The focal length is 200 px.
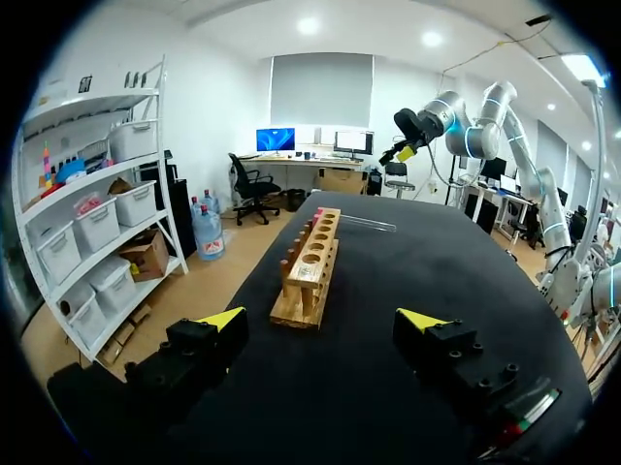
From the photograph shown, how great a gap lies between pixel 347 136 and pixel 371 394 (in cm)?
285.6

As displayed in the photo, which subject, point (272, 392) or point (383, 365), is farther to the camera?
point (383, 365)

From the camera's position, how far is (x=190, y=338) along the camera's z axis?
0.199ft

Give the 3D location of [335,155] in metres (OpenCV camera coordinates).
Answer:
(0.210, -1.139, 2.699)

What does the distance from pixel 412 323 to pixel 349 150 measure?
284.4 centimetres

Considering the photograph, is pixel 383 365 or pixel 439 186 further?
pixel 439 186

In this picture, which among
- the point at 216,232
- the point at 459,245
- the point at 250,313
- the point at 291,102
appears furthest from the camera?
the point at 291,102

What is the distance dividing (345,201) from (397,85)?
257.6cm

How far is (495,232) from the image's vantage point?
2.463m

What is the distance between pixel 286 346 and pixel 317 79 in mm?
3137

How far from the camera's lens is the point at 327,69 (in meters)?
2.179

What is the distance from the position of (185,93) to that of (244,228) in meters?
1.735

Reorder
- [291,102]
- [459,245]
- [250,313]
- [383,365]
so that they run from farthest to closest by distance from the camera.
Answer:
[291,102]
[459,245]
[250,313]
[383,365]

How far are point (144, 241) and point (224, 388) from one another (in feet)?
4.826

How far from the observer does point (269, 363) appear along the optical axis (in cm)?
20.0

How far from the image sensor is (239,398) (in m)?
0.152

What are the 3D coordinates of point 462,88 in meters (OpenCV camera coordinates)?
(2.107, -2.201, 1.855)

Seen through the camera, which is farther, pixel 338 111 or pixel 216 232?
pixel 338 111

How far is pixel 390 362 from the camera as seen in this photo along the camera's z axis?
20.4 centimetres

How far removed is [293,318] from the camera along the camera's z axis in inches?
10.04

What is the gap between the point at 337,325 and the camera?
26.0 centimetres

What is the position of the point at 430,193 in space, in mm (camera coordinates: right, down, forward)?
(1682, -667, 2756)

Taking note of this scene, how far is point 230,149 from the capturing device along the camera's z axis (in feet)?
8.165
